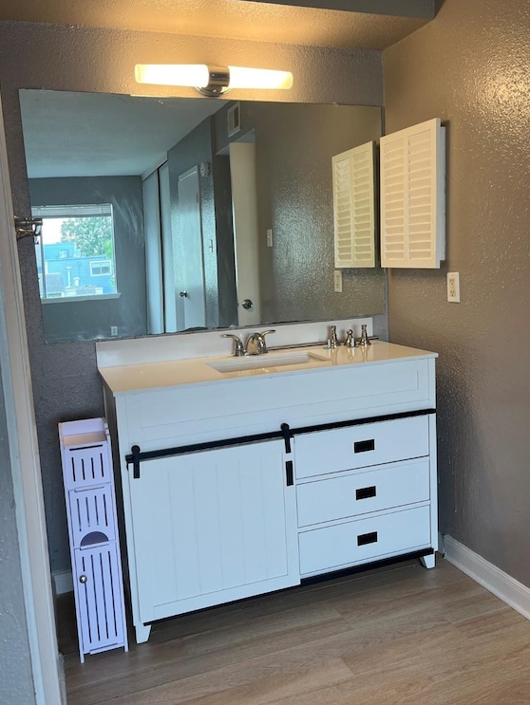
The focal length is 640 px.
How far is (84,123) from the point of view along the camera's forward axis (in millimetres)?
2272

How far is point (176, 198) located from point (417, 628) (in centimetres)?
173

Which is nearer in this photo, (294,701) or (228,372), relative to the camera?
(294,701)

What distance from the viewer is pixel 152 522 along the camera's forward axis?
6.66ft

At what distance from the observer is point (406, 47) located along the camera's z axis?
8.14 ft

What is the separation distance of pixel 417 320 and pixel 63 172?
1470 mm

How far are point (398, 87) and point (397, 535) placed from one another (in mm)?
1754

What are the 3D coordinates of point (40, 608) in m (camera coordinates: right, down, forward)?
(-0.56, 0.64, 1.62)

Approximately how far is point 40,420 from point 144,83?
129cm

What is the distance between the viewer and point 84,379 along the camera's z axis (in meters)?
2.41

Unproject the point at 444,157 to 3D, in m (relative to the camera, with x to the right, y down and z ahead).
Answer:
(0.66, -0.71, 2.32)

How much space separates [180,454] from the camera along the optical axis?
80.2 inches

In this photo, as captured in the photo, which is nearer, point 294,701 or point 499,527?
point 294,701

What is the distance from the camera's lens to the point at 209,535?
2091 mm

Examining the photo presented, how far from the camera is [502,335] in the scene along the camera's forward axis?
2.13 metres

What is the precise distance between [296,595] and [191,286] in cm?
122

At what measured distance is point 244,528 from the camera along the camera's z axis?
2.13m

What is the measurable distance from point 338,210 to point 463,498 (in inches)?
49.9

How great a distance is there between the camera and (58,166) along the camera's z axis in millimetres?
2267

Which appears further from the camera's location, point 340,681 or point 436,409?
point 436,409

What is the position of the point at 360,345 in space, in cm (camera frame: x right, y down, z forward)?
(40, -3, 267)
